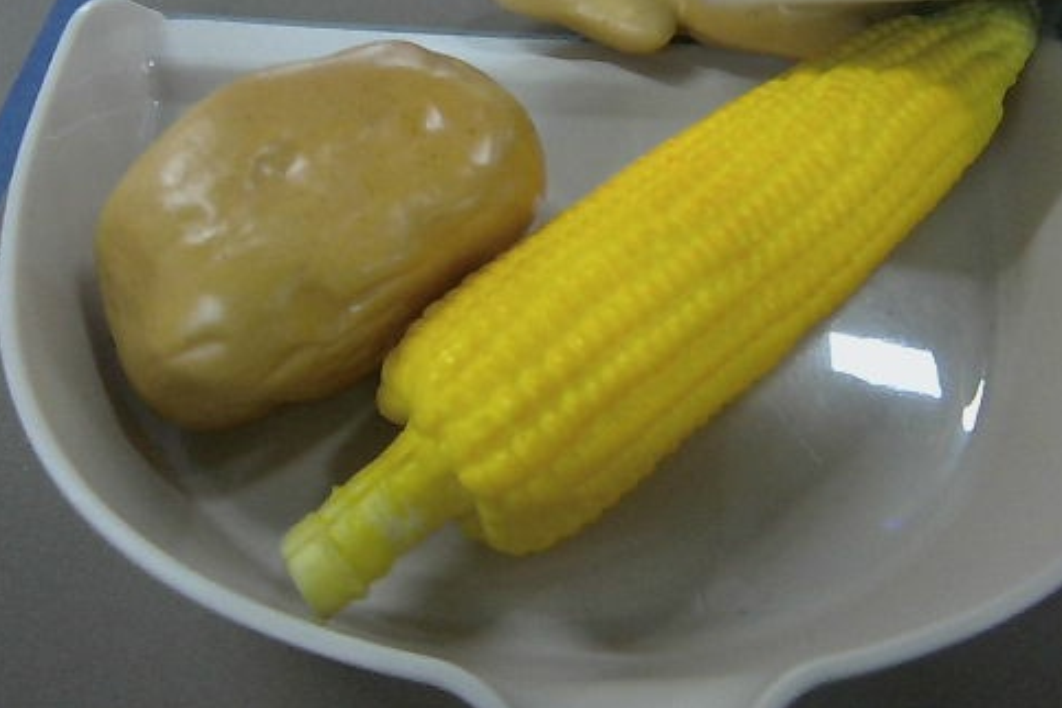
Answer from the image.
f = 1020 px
Input: Is the brown potato at pixel column 326, row 192's width under 0.045 m?
[A] Yes [B] No
Output: B
Input: Set the gripper width for the yellow corn cob at pixel column 546, row 383: how wide is it?
[A] 0.03 m [B] 0.05 m
Output: B
Input: depth of the yellow corn cob at pixel column 546, row 383
[A] 0.17 m [B] 0.32 m
Output: A
Input: Tell me how long the brown potato at pixel column 326, row 192 is, end to end.
[A] 0.06 m [B] 0.13 m [C] 0.21 m [D] 0.09 m
Output: D
Input: I need the length of the yellow corn cob at pixel column 546, row 383.
[A] 0.09 m [B] 0.19 m
Output: B
Input: how far apart the yellow corn cob at pixel column 546, row 383 and the brown potato at pixel column 326, row 192
[A] 0.08 m [B] 0.05 m [C] 0.12 m
Output: B
